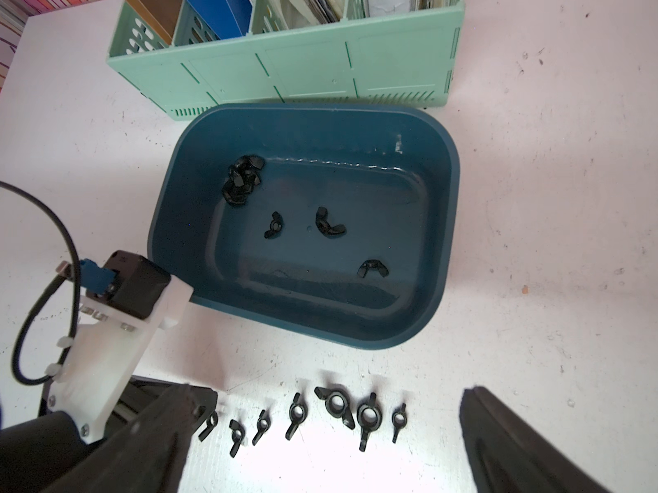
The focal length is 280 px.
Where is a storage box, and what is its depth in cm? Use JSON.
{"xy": [314, 277], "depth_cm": 26.4}
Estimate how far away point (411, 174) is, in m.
0.259
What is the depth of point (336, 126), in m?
0.240
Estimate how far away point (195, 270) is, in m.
0.277
